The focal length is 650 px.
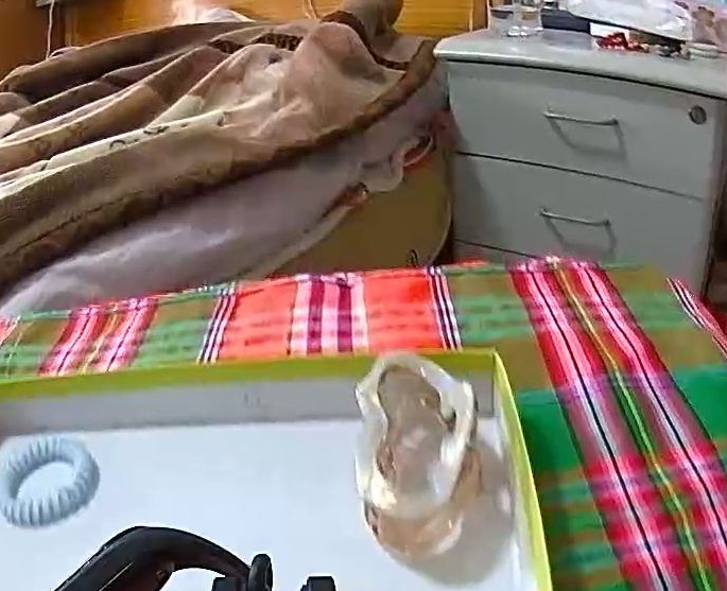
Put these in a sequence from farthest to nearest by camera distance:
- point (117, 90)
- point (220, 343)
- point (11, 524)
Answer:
1. point (117, 90)
2. point (220, 343)
3. point (11, 524)

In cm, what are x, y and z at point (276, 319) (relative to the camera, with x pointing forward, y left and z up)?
(37.9, 5.0, -1.4)

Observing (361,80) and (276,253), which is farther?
(361,80)

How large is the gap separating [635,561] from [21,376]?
13.85 inches

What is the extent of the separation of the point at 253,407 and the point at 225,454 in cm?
2.8

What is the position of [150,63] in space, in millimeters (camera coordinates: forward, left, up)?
(1283, 427, 512)

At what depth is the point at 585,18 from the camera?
911 millimetres

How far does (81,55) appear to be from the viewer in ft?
4.32

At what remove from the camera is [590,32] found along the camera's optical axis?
916 mm

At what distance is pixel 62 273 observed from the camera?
1.856 feet

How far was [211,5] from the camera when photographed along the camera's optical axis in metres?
1.55

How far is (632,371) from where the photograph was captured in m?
0.32

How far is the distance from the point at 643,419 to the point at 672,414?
17 mm

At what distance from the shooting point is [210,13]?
59.42 inches

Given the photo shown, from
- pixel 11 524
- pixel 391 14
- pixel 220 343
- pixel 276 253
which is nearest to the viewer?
pixel 11 524

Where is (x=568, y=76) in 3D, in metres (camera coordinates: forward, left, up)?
(0.798, -0.271, 0.293)

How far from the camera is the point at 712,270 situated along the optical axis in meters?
0.96

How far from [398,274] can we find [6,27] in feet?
6.30

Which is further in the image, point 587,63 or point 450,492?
point 587,63

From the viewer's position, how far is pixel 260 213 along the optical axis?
2.308 feet

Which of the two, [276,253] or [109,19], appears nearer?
[276,253]

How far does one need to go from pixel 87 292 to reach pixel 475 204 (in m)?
0.59

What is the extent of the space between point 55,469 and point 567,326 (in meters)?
0.28
